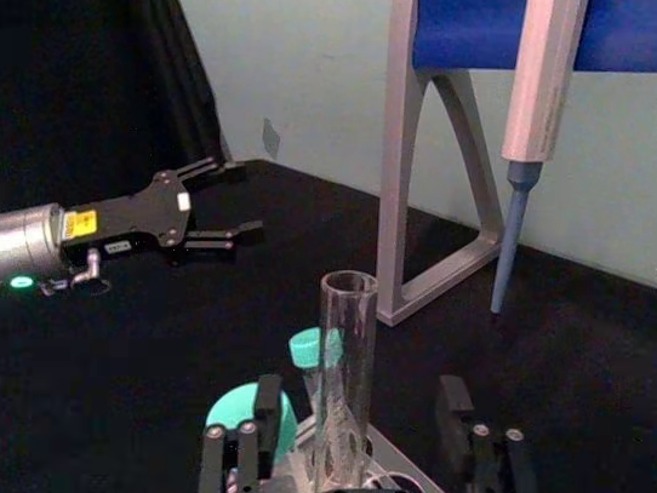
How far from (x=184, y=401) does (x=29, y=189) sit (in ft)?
2.25

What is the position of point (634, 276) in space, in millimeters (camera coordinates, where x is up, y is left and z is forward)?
(-26, -264, 403)

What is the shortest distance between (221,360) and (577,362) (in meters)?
0.28

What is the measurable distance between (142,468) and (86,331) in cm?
21.1

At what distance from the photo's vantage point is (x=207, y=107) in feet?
3.17

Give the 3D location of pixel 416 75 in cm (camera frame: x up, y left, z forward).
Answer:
(12.3, -6.3, 34.0)

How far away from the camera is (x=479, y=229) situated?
533 millimetres

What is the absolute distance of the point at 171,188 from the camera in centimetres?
39.3

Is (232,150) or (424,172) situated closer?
(424,172)

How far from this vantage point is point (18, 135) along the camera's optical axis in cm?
83.0

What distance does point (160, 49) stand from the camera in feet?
2.92

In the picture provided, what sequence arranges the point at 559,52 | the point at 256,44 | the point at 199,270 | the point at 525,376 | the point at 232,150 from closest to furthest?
the point at 559,52, the point at 525,376, the point at 199,270, the point at 256,44, the point at 232,150

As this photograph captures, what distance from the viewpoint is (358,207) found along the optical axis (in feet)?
2.08

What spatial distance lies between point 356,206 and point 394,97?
0.29m

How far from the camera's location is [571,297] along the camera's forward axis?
15.57 inches

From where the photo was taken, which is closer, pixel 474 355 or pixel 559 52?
pixel 559 52

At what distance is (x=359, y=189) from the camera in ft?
2.27

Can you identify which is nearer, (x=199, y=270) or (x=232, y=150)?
(x=199, y=270)

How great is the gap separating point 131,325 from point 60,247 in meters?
0.14

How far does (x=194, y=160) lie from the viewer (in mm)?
983

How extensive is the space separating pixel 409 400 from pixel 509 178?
0.17 metres

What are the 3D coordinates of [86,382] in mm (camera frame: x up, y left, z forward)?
(-117, 208, 414)

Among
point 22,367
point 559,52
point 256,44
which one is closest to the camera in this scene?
point 559,52
